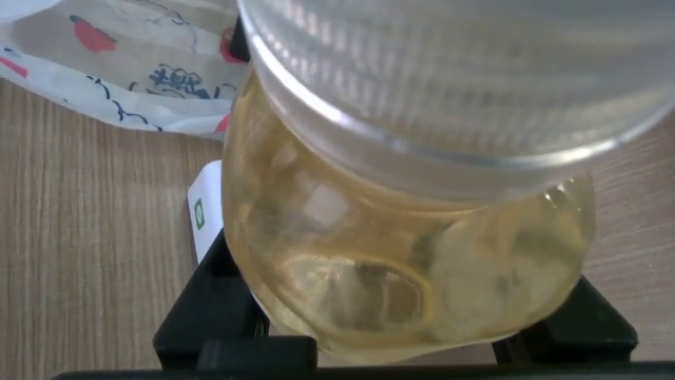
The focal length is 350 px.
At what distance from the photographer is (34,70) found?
19.5 centimetres

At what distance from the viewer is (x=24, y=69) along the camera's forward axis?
192 millimetres
